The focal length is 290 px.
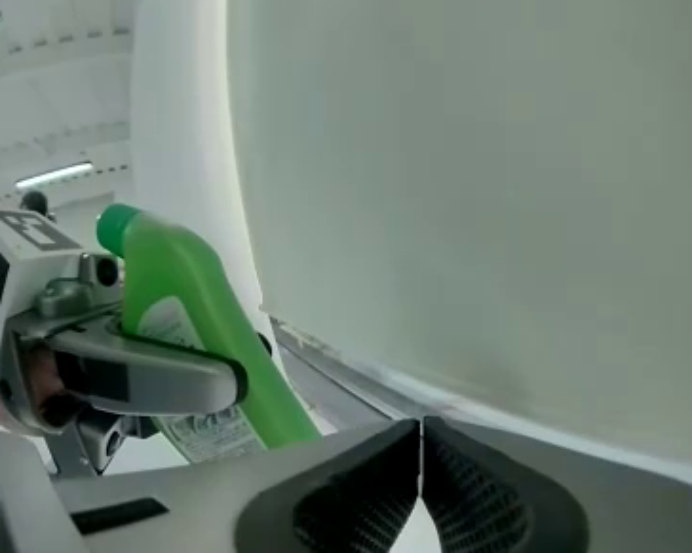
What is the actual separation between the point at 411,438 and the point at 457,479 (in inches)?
0.87

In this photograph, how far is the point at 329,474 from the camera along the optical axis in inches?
2.71

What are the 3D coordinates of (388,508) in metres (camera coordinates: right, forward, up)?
(0.011, 0.085, -0.081)

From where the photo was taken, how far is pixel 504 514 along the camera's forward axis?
0.054 m

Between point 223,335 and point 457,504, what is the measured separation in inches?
4.77

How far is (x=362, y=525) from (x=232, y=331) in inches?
4.00

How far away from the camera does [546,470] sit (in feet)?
0.182

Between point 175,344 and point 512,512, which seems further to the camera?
point 175,344

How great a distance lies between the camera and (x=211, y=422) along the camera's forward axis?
0.435ft

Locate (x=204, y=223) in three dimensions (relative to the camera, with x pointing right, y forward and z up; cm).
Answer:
(-29.5, 58.8, 10.7)

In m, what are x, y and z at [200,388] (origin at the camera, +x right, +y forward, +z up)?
(-0.063, 0.117, -0.046)

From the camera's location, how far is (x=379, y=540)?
80mm

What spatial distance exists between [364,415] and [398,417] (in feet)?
0.272

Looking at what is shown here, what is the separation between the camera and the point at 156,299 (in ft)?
0.442

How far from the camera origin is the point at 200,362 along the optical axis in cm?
12.0

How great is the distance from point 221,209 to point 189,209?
0.213 feet

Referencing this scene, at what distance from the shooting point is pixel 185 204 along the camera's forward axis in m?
0.562

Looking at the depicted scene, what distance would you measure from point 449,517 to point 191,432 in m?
0.128

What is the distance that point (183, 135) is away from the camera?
53.6cm
